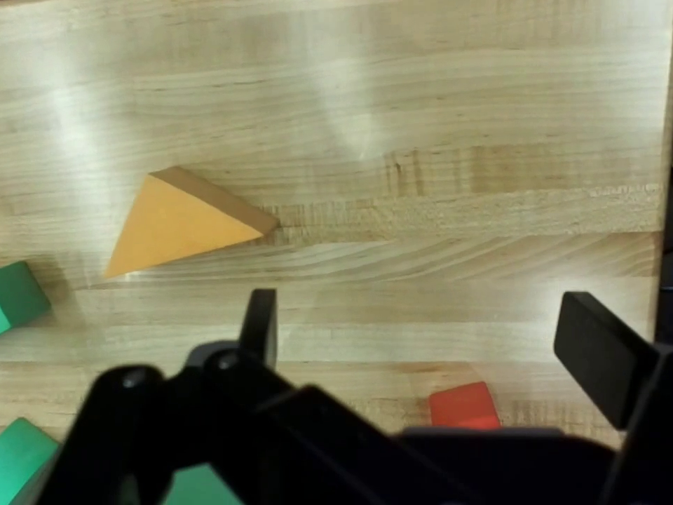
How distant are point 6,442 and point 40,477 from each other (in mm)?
44

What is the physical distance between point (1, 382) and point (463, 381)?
1.080 feet

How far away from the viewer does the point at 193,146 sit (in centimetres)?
31.0

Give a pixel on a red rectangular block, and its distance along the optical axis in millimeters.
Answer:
(463,405), 310 millimeters

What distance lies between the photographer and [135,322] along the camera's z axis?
0.345 meters

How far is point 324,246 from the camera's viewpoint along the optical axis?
316 millimetres

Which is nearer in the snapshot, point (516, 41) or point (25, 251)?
point (516, 41)

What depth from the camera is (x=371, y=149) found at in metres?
0.297

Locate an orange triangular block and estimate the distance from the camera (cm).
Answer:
(184, 225), 28.2 cm

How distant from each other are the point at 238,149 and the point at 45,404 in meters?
0.241

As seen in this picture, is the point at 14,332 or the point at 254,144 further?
the point at 14,332

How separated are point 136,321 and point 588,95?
30.7cm

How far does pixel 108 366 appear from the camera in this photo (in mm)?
357

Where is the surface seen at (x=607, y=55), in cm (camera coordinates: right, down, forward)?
(14.1, -10.3, 27.1)

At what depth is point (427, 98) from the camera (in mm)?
287

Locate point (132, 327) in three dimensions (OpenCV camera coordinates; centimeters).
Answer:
(-13.9, 5.1, 34.7)

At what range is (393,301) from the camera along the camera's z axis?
0.320 m

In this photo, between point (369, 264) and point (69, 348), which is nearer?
point (369, 264)

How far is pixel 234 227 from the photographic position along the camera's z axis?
27.9cm
